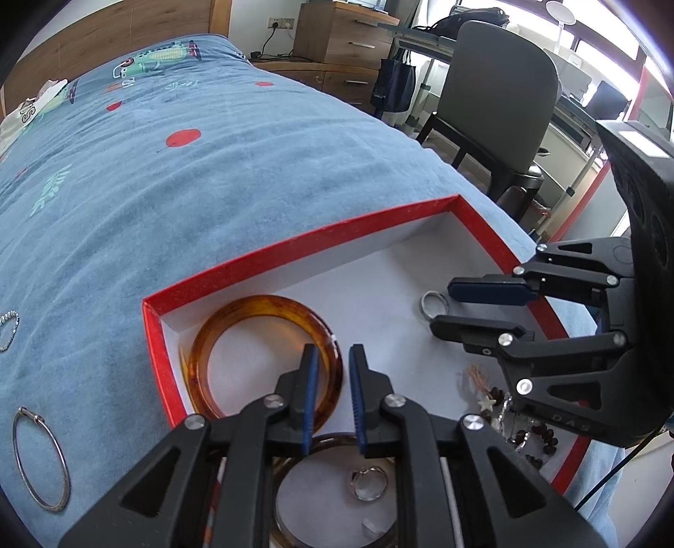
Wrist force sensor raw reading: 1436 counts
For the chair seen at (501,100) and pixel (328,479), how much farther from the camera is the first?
approx. 418 mm
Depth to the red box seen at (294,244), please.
approx. 115 mm
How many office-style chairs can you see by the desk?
One.
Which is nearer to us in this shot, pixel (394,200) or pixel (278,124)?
pixel (394,200)
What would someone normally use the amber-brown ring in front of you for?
It looks like a bangle, which is normally worn around the wrist as jewellery.
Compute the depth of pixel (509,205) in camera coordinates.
approx. 983 mm
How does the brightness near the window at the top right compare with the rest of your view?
The window area is much brighter and looks washed out compared with the rest of the room.
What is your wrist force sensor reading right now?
My wrist force sensor reads 1436 counts.
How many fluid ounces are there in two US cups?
16 fluid ounces.
